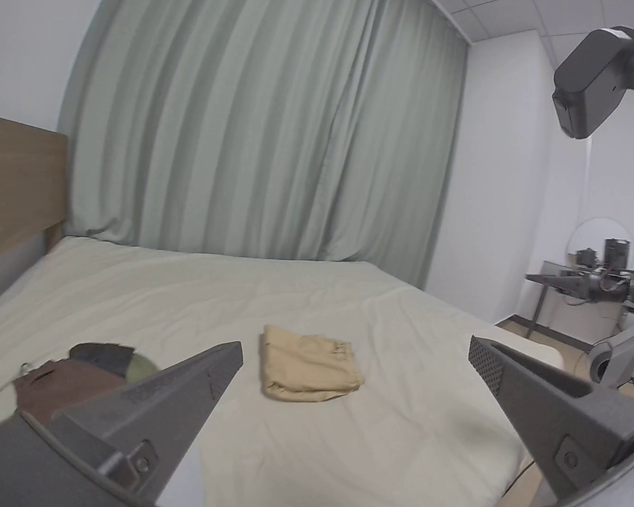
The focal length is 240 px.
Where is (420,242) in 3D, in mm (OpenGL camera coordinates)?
(961, 87, -2158)

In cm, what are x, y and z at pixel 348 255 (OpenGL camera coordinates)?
(23.0, -1.7, -181.1)

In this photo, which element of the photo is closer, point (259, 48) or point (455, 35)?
point (259, 48)

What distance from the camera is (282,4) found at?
1002 mm

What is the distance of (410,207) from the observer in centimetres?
197.8

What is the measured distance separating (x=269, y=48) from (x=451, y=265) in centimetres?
227.6

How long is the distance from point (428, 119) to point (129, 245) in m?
2.346

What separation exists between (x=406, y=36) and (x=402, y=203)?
1433 millimetres

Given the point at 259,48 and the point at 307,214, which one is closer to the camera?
the point at 259,48

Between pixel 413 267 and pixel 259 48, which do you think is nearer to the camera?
pixel 259 48

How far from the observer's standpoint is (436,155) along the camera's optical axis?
194.1cm

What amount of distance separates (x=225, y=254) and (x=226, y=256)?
0.065 ft

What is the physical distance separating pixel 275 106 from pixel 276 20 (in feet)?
1.755

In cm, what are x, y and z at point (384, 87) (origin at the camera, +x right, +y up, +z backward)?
(46.8, 121.1, -148.3)

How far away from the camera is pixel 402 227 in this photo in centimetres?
201.1

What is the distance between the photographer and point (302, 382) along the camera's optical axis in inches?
20.64

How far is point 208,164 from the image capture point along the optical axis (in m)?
1.199

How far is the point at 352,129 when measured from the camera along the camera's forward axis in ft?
4.898

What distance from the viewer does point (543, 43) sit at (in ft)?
4.071

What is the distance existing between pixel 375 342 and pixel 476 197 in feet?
6.108

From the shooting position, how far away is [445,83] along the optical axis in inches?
68.98
